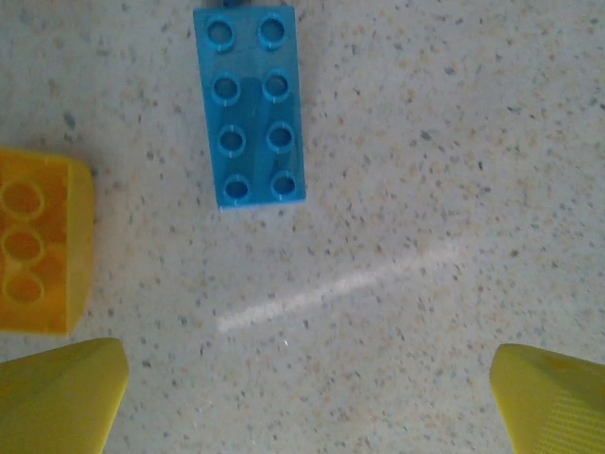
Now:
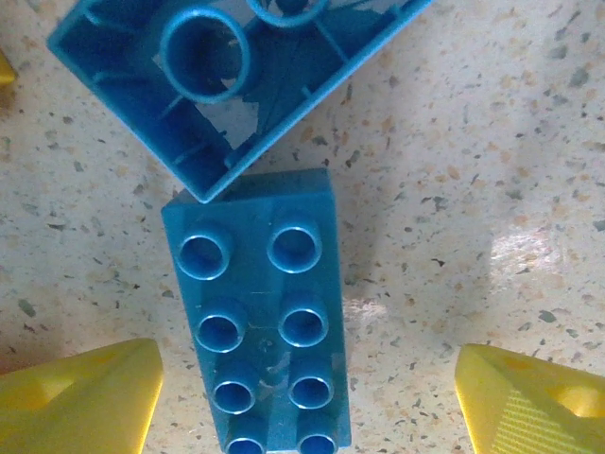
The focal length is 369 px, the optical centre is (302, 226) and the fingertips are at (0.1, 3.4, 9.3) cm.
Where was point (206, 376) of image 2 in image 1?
[213, 131]
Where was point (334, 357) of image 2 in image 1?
[295, 111]
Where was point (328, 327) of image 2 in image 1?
[291, 87]
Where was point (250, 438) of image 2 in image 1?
[240, 176]
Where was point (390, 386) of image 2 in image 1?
[330, 190]
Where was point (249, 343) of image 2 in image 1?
[242, 107]
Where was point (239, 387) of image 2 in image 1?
[235, 135]
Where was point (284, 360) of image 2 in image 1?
[264, 117]
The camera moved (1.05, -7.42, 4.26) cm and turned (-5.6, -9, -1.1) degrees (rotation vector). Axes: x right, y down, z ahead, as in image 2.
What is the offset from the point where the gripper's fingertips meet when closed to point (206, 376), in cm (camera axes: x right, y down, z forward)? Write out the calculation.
In image 1: (213, 131)
Lens distortion: small
With the camera's turn undone = (213, 131) rotated by (5.6, 9, 1.1) degrees = (273, 93)
Parallax in y = 93 − 376 = -283 px
Pixels from centre = 93 − 226 = -133 px
Depth = (focal length × move down − pixels from centre × move ahead) ÷ parallax = (369 × (-7.42) − (-133) × 4.26) ÷ (-283) = (-2737.98 − (-566.58)) ÷ (-283) = -2171.4 ÷ (-283) = 7.7 cm
Right of the camera = (x − centre x) × depth ÷ focal length = (206 − 302) × 7.7 ÷ 369 = -2.0 cm
Down from the camera = (y − centre y) × depth ÷ focal length = (376 − 226) × 7.7 ÷ 369 = 3.1 cm
Offset = (right, down, depth) − fingertips = (-2.0, 3.1, 7.7) − (0.1, 3.4, 9.3) = (-2.1, -0.3, -1.6) cm
Would the fingertips close on that exact spot? maybe
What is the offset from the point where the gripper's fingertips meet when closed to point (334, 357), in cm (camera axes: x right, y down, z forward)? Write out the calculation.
In image 1: (295, 111)
Lens distortion: small
With the camera's turn undone = (295, 111) rotated by (5.6, 9, 1.1) degrees = (357, 69)
Parallax in y = 69 − 357 = -288 px
Pixels from centre = 69 − 226 = -157 px
Depth = (focal length × move down − pixels from centre × move ahead) ÷ parallax = (369 × (-7.42) − (-157) × 4.26) ÷ (-288) = (-2737.98 − (-668.82)) ÷ (-288) = -2069.16 ÷ (-288) = 7.2 cm
Right of the camera = (x − centre x) × depth ÷ focal length = (334 − 302) × 7.2 ÷ 369 = 0.6 cm
Down from the camera = (y − centre y) × depth ÷ focal length = (357 − 226) × 7.2 ÷ 369 = 2.6 cm
Offset = (right, down, depth) − fingertips = (0.6, 2.6, 7.2) − (0.1, 3.4, 9.3) = (0.5, -0.8, -2.1) cm
Would the fingertips close on that exact spot? maybe
